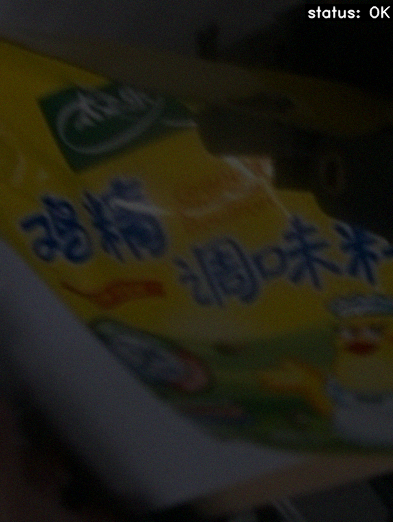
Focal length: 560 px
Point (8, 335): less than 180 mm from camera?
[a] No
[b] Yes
[a] No

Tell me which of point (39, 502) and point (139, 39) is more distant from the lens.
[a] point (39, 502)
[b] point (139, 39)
[a] point (39, 502)

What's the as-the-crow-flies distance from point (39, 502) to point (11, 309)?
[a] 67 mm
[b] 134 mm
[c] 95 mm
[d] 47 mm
[c] 95 mm

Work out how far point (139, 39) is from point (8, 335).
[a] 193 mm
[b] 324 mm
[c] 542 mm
[a] 193 mm

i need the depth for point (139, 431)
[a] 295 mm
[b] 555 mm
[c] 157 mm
[a] 295 mm

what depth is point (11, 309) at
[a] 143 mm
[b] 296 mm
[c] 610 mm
[b] 296 mm

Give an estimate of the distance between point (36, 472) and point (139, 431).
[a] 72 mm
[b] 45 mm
[a] 72 mm

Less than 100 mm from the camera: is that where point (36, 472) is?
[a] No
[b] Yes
[a] No

